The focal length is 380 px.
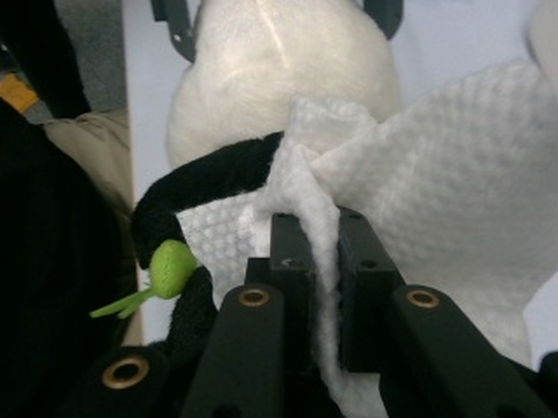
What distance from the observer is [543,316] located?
222 mm

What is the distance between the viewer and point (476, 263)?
0.338ft

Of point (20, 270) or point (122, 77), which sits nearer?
point (20, 270)

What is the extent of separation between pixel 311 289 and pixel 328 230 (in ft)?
0.06

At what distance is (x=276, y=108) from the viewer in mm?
149

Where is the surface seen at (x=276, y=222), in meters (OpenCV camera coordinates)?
(-0.001, 0.003, 0.101)

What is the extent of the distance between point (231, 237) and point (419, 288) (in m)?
0.07

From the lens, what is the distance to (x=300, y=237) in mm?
90

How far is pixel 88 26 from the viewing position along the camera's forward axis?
1.23 m

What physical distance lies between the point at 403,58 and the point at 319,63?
0.589 feet

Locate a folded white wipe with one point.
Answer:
[433, 183]

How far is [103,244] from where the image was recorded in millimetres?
333

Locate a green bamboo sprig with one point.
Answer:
(168,269)

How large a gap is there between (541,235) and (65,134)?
1.375 ft

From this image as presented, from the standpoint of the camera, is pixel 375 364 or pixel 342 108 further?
pixel 342 108

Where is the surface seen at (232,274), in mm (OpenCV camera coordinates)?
(-16, 23, 134)

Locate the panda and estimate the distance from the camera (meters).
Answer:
[213,180], 0.144 meters

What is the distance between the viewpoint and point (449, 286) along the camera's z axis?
0.368 ft

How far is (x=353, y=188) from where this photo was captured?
11.0cm

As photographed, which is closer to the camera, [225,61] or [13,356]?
[225,61]
